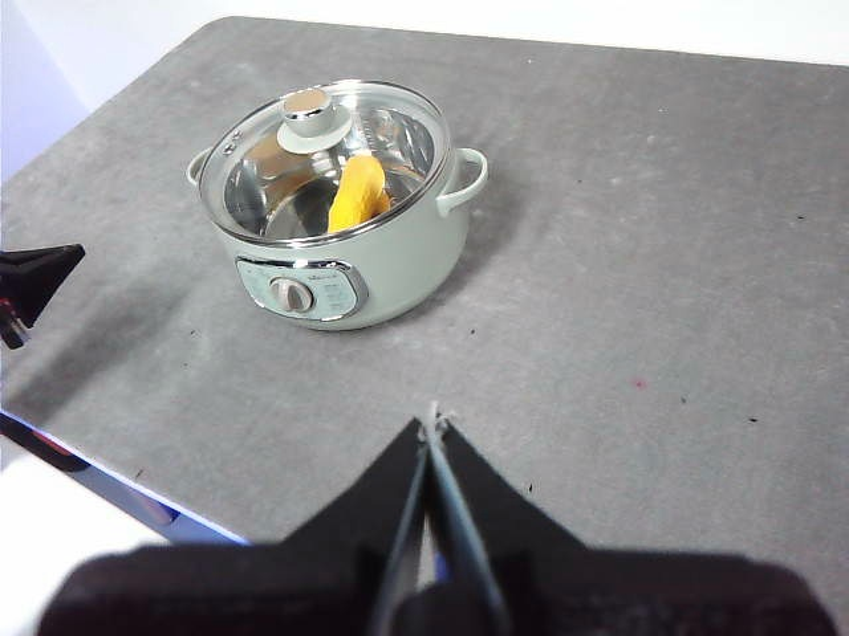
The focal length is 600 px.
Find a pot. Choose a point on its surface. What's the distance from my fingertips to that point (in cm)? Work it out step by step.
Where the fingertips would meet: pixel (439, 459), depth ≈ 12.3 cm
Pot: pixel (267, 182), depth ≈ 62.2 cm
Ahead = object depth − fingertip depth = 62.2 − 12.3 = 49.9 cm
Right of the fingertips ≈ -17.5 cm
Down from the fingertips ≈ -16.9 cm
Straight-line distance = √(ahead² + right² + down²) = √(49.9² + (-17.5)² + (-16.9)²) = 55.5 cm
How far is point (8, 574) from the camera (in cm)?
49.4
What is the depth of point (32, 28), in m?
1.331
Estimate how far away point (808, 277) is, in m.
0.546
